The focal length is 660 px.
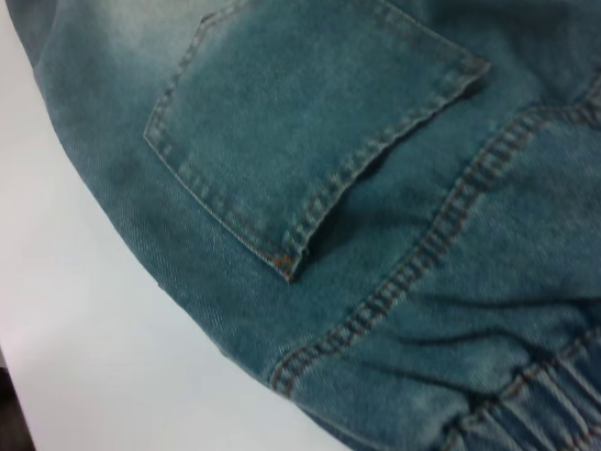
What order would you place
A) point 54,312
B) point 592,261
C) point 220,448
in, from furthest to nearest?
point 54,312, point 220,448, point 592,261

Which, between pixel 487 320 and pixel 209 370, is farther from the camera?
pixel 209 370

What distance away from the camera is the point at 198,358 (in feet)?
0.866

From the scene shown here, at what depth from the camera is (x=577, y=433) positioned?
0.655 ft

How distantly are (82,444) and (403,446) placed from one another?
5.33 inches

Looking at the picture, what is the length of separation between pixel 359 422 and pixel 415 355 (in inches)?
1.15

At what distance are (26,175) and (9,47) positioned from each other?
8.9cm

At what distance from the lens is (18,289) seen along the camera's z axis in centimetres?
31.4

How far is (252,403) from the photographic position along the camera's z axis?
24.9cm

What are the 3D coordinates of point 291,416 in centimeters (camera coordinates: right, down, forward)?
(-0.3, 6.9, 24.1)

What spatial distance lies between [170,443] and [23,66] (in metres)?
0.228

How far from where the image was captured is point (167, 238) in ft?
0.923

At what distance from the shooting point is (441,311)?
0.727 ft

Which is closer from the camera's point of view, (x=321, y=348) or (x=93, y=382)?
(x=321, y=348)

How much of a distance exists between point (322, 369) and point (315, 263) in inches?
1.56

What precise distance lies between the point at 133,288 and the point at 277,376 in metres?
0.084

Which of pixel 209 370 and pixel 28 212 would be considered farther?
pixel 28 212

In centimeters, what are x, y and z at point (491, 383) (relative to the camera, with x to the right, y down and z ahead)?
(6.1, 5.0, 21.2)

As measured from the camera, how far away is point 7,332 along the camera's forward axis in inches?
12.14

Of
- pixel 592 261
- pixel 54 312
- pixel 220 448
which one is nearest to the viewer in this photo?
pixel 592 261

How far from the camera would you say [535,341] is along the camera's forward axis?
212mm

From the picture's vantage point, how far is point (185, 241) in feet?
0.910

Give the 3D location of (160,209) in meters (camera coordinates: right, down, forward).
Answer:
(-0.060, -0.007, 0.288)
